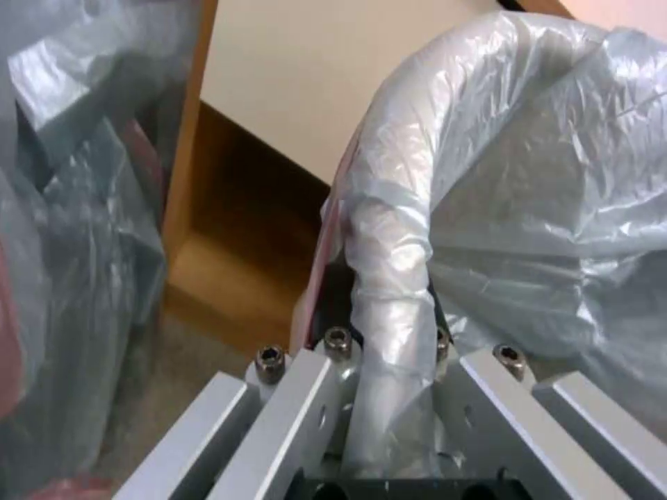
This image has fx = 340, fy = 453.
1. Check: the spot at pixel (38, 480) nearer than 20 inches to camera?
yes
2. How far into the scene is the spot at pixel (24, 73), counting from the camera?
~11.5 inches
3. Can you tell how far the spot at pixel (231, 30) is from the camera?
~8.9 inches
4. How far away from the viewer does the spot at pixel (81, 176) sit?
~13.7 inches
5. Depth of the spot at pixel (203, 253) from the viewer?
~17.4 inches
6. Say the depth of the spot at pixel (100, 341).
~12.2 inches
7. Between the spot at pixel (203, 253) and the spot at pixel (100, 341), how far is it?
~5.9 inches
